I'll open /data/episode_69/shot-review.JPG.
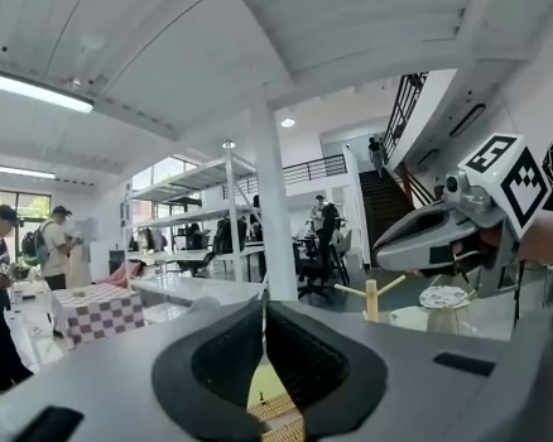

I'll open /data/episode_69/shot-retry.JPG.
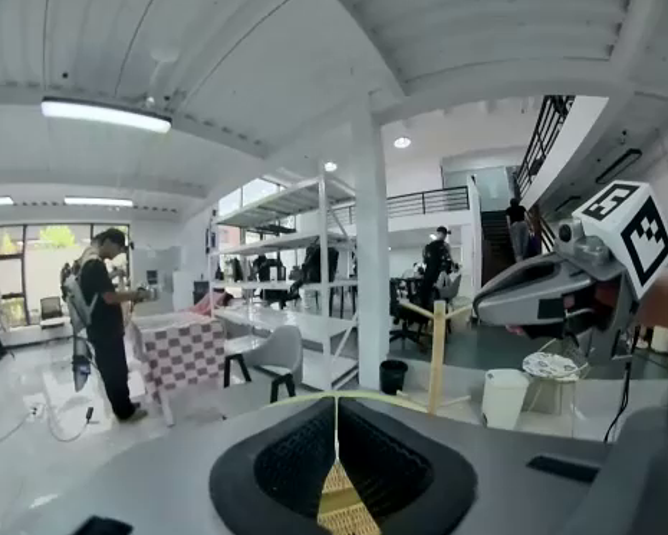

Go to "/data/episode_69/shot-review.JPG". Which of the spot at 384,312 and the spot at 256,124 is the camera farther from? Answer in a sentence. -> Comparing how far the spot at 384,312 and the spot at 256,124 are from the camera, the farther is the spot at 256,124.
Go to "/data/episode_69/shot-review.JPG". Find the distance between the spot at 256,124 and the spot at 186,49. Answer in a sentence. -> distance from the spot at 256,124 to the spot at 186,49 is roughly 3.5 ft
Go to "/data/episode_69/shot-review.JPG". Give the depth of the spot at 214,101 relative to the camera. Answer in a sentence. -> Relative to the camera, the spot at 214,101 sits at a depth of 7.0 ft.
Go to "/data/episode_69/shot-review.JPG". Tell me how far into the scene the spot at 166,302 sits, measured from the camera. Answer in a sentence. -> The spot at 166,302 sits 8.9 ft from the camera.
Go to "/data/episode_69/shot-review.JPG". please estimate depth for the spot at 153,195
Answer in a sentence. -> In camera coordinates, the spot at 153,195 has a depth of 7.7 ft.
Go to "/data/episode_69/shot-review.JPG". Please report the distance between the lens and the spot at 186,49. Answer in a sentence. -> The spot at 186,49 lies at roughly 4.1 ft from the camera.
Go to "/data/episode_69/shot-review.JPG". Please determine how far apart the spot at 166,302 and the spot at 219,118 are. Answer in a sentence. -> The spot at 166,302 and the spot at 219,118 are 9.7 ft apart.
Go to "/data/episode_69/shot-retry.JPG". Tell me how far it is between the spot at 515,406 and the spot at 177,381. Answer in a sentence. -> A string stretched from the spot at 515,406 to the spot at 177,381 would measure 7.8 ft.
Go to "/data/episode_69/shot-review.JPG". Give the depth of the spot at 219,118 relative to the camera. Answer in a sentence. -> Measured from the camera, the spot at 219,118 is 7.3 ft away.
